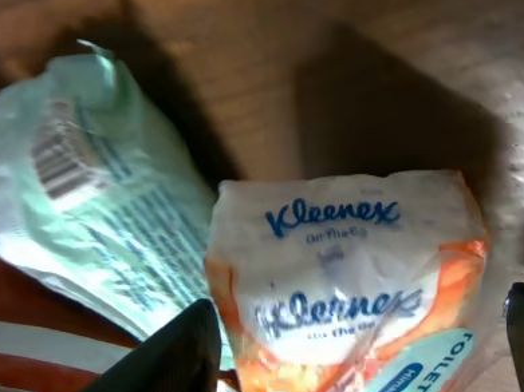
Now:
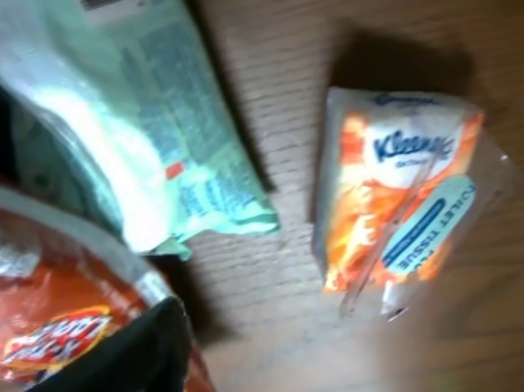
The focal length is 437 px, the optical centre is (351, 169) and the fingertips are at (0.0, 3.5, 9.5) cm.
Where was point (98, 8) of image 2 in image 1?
[61, 196]
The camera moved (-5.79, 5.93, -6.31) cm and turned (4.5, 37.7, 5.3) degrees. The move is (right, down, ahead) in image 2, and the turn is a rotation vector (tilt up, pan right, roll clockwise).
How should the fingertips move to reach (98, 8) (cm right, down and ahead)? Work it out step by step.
In image 1: (61, 196)
Lens distortion: small
With the camera's turn undone = (61, 196) rotated by (-4.5, -37.7, -5.3) degrees = (-944, 404)
Parallax in x = -944 - 98 = -1042 px
Pixels from centre = -944 - 351 = -1295 px
Depth = (focal length * move right - pixels from centre * move ahead) / parallax = (437 * (-5.79) - (-1295) * (-6.31)) / (-1042) = (-2530.23 - 8171.45) / (-1042) = -10701.68 / (-1042) = 10.3 cm
Right of the camera = (x - centre x) * depth / focal length = (98 - 351) * 10.3 / 437 = -6.0 cm
Down from the camera = (y - centre y) * depth / focal length = (8 - 169) * 10.3 / 437 = -3.8 cm
From the fingertips = (right, down, depth) - fingertips = (-6.0, -3.8, 10.3) - (0.0, 3.5, 9.5) = (-6.0, -7.3, 0.8) cm
If I closed now, would that point be between the fingertips? no
